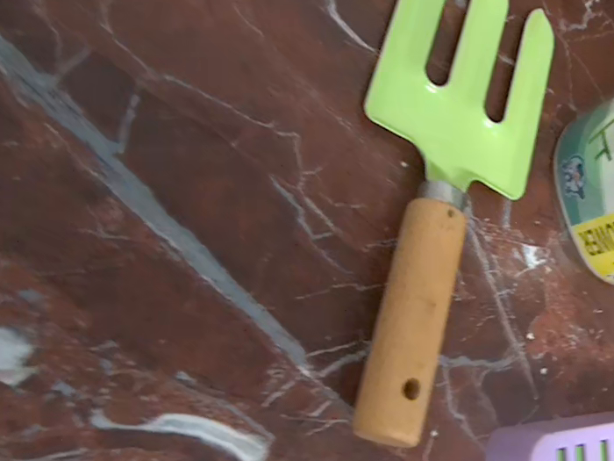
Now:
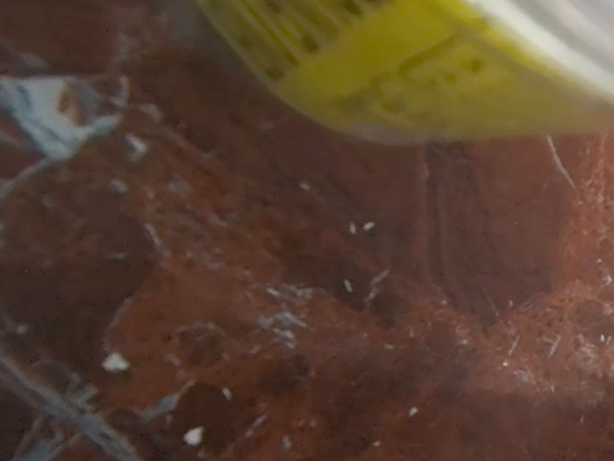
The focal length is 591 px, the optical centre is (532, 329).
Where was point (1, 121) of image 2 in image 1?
[522, 256]
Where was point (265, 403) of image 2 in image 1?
[564, 366]
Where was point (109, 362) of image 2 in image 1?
[529, 335]
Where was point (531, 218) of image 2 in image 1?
out of view
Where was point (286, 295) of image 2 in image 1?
[574, 328]
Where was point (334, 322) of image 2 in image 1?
[586, 343]
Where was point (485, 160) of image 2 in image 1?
out of view
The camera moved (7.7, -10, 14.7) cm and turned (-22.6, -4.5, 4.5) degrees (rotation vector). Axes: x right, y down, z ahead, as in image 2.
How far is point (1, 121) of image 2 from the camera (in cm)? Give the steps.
Match in image 1: (522, 256)
Lens distortion: small, but non-square pixels can throw off triangulation
Estimated depth ≈ 7.6 cm
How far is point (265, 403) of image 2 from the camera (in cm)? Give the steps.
Match in image 1: (564, 366)
Lens distortion: small
With the camera's turn undone = (564, 366) rotated by (22.6, 4.5, -4.5) degrees = (608, 120)
Disparity in x = 608 - 265 = 343 px
Pixels from centre = 608 - 532 = 76 px
Depth = (focal length × move right - pixels from centre × move ahead) / disparity = (591 × 7.7 - 76 × 14.7) / 343 = (4550.7 - 1117.2) / 343 = 3433.5 / 343 = 10.0 cm
